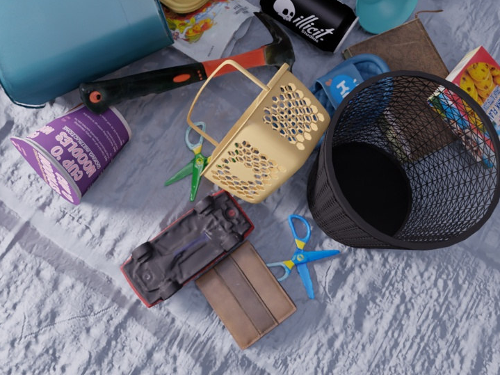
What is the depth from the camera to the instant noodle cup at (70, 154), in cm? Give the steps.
Edge pixels: (38, 175), (115, 108)
True span across the view ≈ 14.6 cm
Apparent span = sqrt((115 - 38)^2 + (175 - 108)^2) = 102 px
Focal length ≈ 640 px
Depth = focal length * true span / apparent span = 640 * 14.6 / 102 = 91.6 cm
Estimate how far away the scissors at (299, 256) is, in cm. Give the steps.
Edge pixels: (310, 224), (278, 281)
True span across the view ≈ 9.5 cm
Apparent span = sqrt((310 - 278)^2 + (281 - 224)^2) = 65 px
Depth = focal length * true span / apparent span = 640 * 9.5 / 65 = 93.5 cm
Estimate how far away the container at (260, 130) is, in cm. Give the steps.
Edge pixels: (299, 80), (203, 176)
True span across the view ≈ 18.7 cm
Apparent span = sqrt((299 - 203)^2 + (176 - 80)^2) = 136 px
Depth = focal length * true span / apparent span = 640 * 18.7 / 136 = 88.0 cm
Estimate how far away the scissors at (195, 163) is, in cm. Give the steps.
Edge pixels: (201, 121), (192, 201)
True span across the view ≈ 12.1 cm
Apparent span = sqrt((201 - 192)^2 + (201 - 121)^2) = 81 px
Depth = focal length * true span / apparent span = 640 * 12.1 / 81 = 95.6 cm
